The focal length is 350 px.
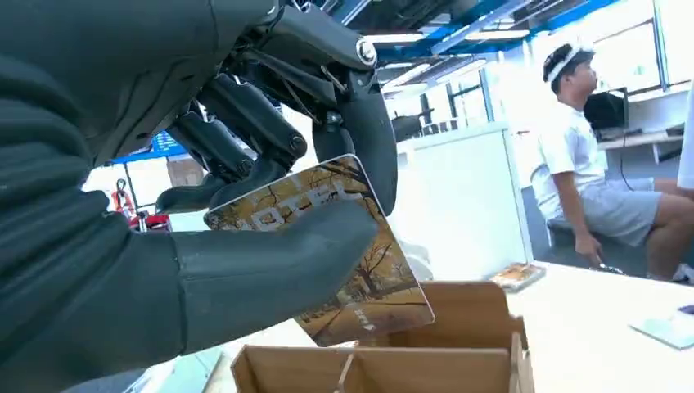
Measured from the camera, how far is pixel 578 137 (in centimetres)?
152.9

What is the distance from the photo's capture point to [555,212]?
160.8cm

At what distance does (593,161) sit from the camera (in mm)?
1580

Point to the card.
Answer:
(361, 271)

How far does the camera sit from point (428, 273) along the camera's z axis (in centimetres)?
52.4

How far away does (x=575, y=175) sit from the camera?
1542mm
